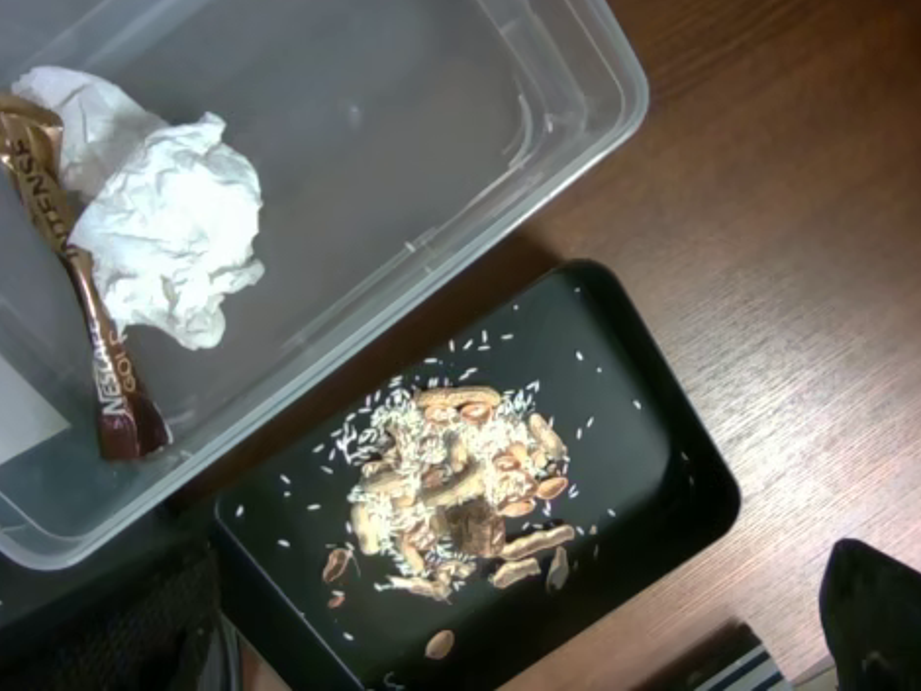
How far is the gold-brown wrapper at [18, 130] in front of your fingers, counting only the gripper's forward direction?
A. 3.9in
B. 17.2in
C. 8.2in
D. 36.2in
C.
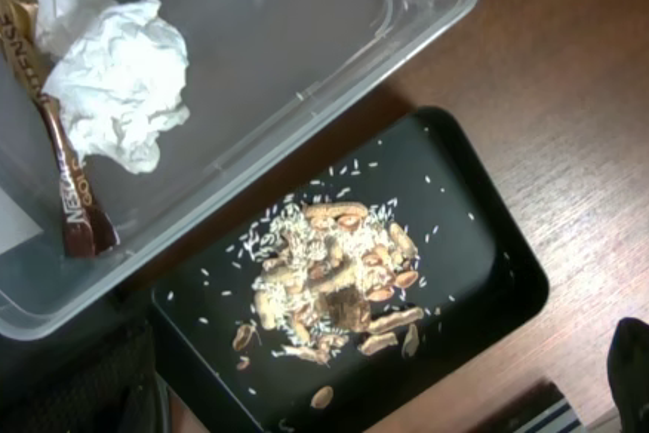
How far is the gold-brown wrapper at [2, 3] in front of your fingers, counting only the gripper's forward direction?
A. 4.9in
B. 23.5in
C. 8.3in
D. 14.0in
C.
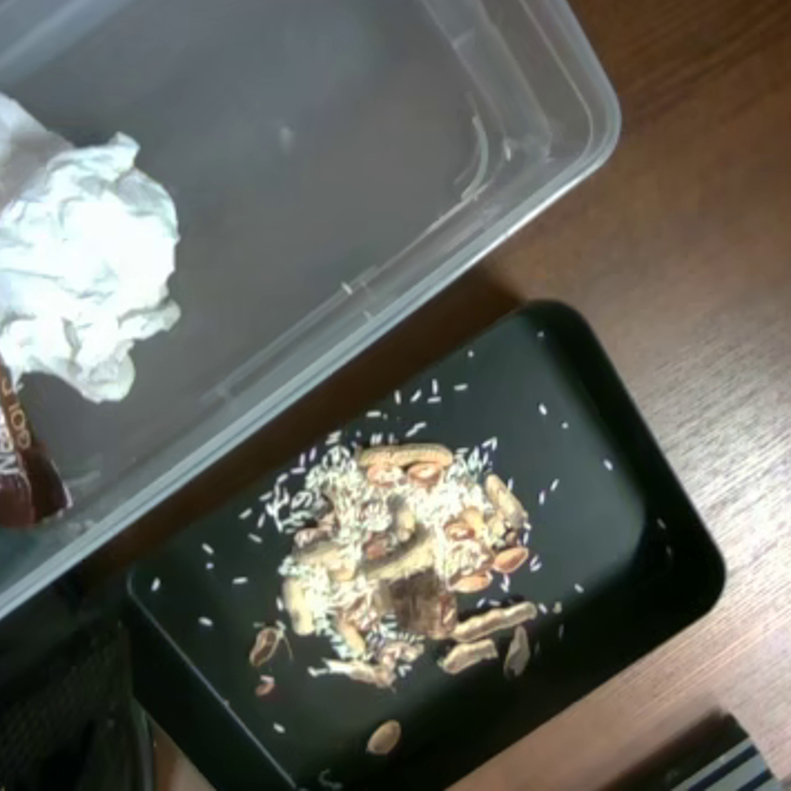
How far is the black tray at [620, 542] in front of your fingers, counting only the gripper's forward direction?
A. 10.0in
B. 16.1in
A.
